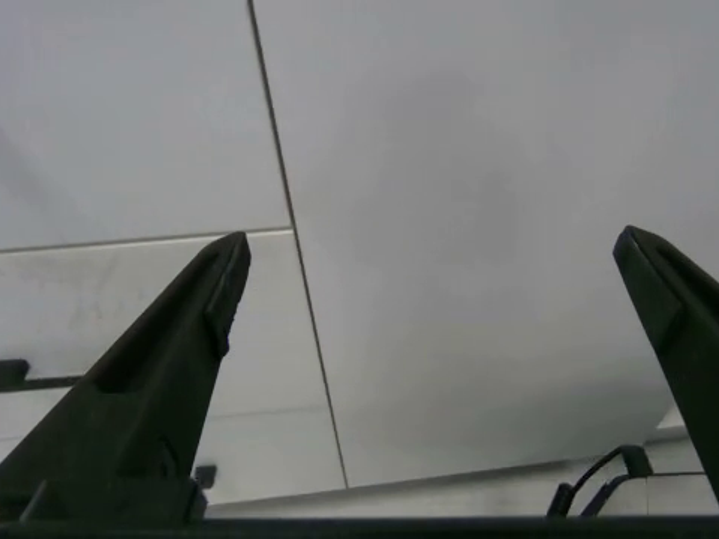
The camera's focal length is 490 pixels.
Say the depth of the point at (167, 268). Give it in centimetres. Leave out the unit.
=> 33.6
What's the camera depth reading for the point at (387, 159)? Give it in centimetres. Leave out the unit.
=> 28.3
Determine the distance from the point at (167, 268) to the point at (231, 195). Give it in centimetres. Leave out the unit.
=> 7.8
camera to the point at (231, 195) distance pls
Give it in centimetres. Leave out the unit.
=> 29.7
What distance is the point at (190, 439) from the camera at? Give it in centimetres. Leave out the unit.
=> 9.5
What depth does the camera see the point at (337, 92) at? Give it in centimetres. Leave out the unit.
=> 25.4
i need the depth for the point at (89, 264)
Give it in centimetres. Leave out the unit.
=> 32.9
